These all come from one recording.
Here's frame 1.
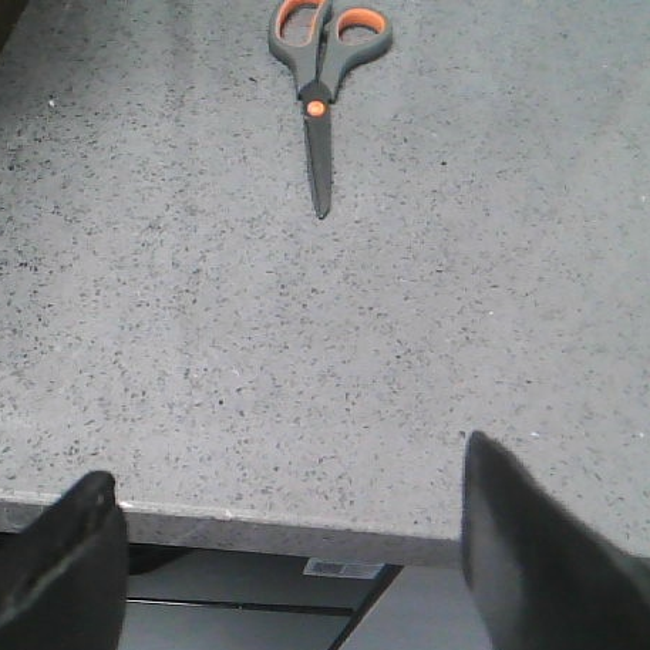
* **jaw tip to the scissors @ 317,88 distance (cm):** 34
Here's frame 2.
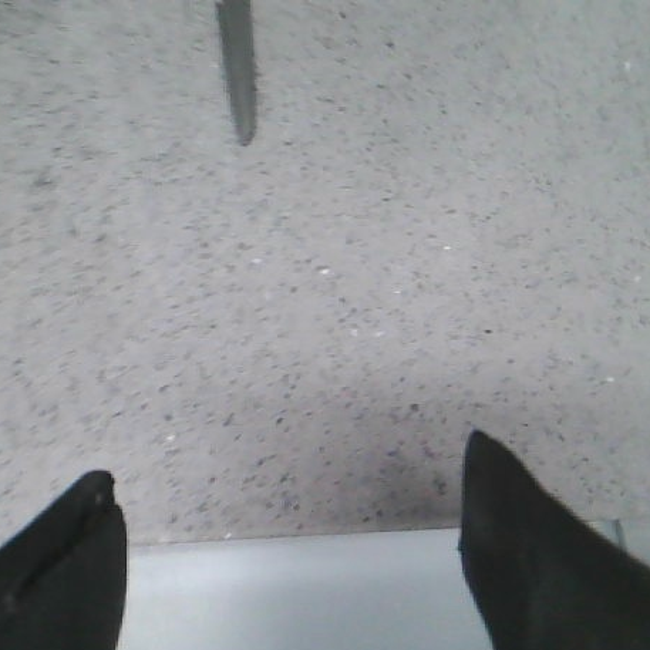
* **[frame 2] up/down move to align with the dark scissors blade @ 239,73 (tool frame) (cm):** up by 7
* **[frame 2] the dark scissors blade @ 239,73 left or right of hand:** left
